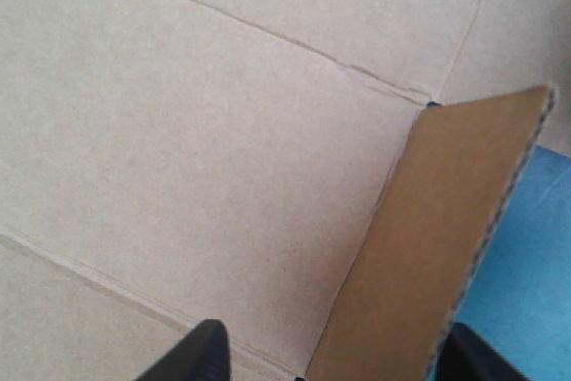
[request] Give the up/down error between the gripper's forward axis and the flat board at pixel (x=153, y=155), measured in the wrist camera view. In millimeters, please. No need to be exact.
[reply] 32mm up
[request] what's the forward distance to the flat board at pixel (x=153, y=155) from the fingertips along the gripper's axis
In millimeters, please. No need to be exact.
[reply] 73mm
